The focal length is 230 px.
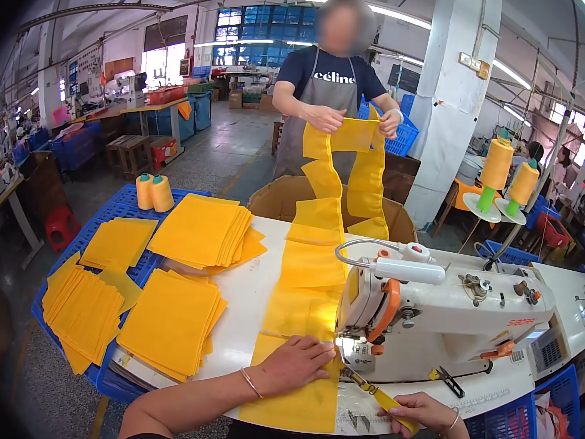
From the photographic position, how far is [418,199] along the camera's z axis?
1.756m

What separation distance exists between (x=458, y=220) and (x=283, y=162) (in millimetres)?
1838

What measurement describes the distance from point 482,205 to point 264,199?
0.839m

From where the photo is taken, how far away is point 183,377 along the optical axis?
0.295 meters

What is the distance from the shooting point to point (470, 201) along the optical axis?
0.456 m

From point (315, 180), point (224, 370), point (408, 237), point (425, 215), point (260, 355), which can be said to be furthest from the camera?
point (425, 215)

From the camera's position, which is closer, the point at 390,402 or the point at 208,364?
the point at 390,402

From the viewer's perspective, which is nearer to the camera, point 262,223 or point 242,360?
point 242,360

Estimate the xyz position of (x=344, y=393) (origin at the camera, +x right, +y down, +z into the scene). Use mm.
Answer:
(86, 314, 319)

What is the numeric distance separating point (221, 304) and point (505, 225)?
7.906ft

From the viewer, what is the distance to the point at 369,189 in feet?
2.723

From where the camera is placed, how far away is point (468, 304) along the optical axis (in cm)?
23.7

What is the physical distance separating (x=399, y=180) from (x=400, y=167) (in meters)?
0.092

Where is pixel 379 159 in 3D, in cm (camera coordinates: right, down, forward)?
(30.9, -21.6, 76.5)

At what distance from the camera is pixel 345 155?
110.5 cm

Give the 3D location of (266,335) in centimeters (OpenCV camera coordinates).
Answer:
(-5.4, 22.4, 40.6)

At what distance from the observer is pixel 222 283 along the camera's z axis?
18.97 inches

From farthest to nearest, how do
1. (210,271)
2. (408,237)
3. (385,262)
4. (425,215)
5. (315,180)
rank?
(425,215) > (408,237) > (315,180) > (210,271) > (385,262)

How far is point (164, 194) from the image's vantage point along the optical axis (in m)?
0.601

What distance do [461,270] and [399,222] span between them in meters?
0.750

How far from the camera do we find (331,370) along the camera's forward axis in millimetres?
352

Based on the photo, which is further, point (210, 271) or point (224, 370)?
point (210, 271)

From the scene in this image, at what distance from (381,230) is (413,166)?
75.8 cm
